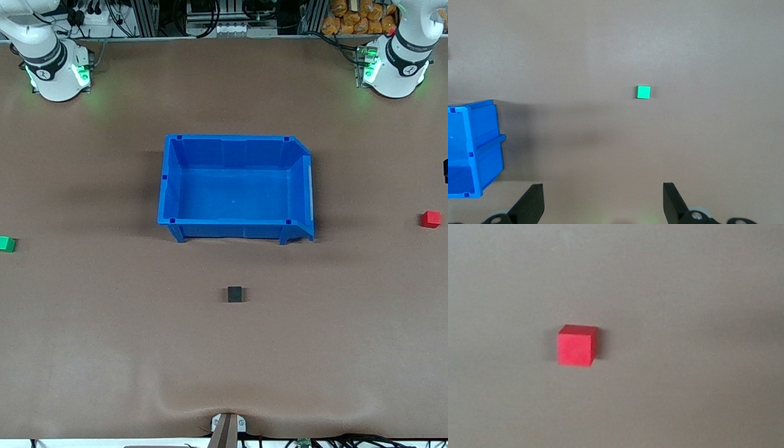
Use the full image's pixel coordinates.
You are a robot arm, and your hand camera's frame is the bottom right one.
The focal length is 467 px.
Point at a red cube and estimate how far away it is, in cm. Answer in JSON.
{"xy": [575, 345], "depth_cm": 47.8}
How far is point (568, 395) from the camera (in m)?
0.517
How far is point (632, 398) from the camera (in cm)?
51.6
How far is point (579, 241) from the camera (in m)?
0.466
